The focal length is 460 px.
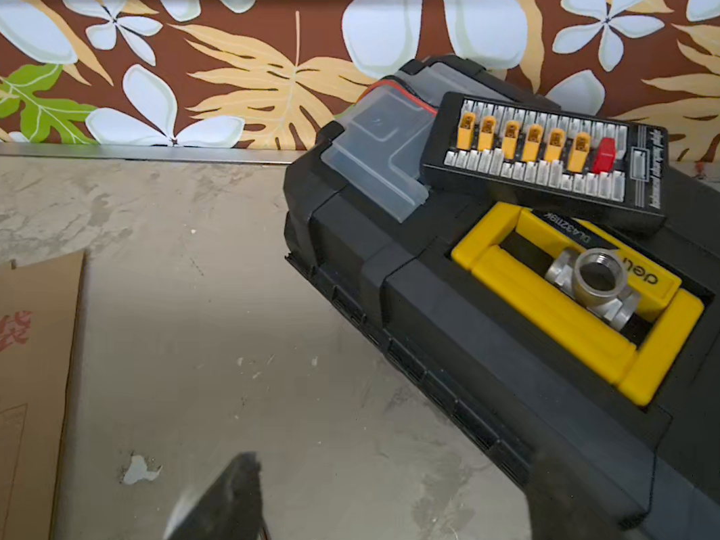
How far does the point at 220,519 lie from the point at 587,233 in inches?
9.80

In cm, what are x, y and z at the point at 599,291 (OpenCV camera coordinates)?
(12.4, 0.9, 22.9)

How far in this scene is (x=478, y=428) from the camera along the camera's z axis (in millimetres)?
294

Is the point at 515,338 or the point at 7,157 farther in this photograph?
the point at 7,157

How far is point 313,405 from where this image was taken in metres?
0.423

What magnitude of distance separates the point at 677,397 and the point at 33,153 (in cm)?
75.2

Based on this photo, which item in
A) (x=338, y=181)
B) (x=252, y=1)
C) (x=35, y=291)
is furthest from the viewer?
(x=35, y=291)

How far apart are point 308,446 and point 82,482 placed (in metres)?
0.192

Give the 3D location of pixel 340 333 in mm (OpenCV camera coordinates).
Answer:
(-16, 55, 453)

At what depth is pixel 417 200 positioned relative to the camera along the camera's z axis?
28.7cm

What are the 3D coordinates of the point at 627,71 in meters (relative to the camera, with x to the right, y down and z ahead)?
(0.278, -0.192, 0.434)

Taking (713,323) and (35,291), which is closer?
(713,323)

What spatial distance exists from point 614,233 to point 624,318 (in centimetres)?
5.3

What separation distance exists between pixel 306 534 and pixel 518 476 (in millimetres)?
181

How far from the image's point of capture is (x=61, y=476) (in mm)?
425

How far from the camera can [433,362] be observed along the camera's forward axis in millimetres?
308

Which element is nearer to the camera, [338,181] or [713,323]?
[713,323]

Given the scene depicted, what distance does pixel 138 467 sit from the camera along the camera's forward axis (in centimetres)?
41.9

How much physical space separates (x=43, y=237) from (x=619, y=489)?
0.610 m

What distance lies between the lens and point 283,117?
1.847 ft

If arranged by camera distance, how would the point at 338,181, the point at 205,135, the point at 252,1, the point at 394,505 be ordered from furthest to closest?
1. the point at 205,135
2. the point at 252,1
3. the point at 394,505
4. the point at 338,181

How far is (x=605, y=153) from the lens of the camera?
252mm

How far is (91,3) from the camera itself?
1.545 ft
